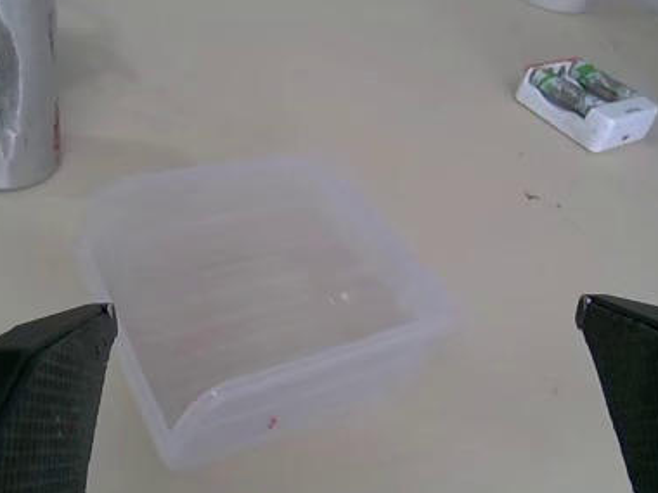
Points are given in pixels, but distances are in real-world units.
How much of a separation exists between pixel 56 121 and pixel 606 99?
36.2cm

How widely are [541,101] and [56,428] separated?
45.8cm

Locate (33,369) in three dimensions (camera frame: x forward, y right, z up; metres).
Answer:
(0.072, -0.032, -0.013)

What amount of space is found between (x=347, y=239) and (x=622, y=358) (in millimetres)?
241

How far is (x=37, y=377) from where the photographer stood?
0.072 m

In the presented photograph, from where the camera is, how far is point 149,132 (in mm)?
364

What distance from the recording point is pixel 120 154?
0.344 m

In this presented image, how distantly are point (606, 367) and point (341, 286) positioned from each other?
21.2cm

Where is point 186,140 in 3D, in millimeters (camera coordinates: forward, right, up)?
(366, -77, 57)

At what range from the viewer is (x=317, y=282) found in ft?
1.003

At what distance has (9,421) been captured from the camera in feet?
0.213

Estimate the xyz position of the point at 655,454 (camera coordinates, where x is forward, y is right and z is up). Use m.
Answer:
(0.083, 0.039, -0.025)

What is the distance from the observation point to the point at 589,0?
0.670m

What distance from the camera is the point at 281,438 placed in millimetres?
236

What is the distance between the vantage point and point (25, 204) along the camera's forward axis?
305 millimetres

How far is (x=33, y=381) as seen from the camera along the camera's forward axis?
71 millimetres
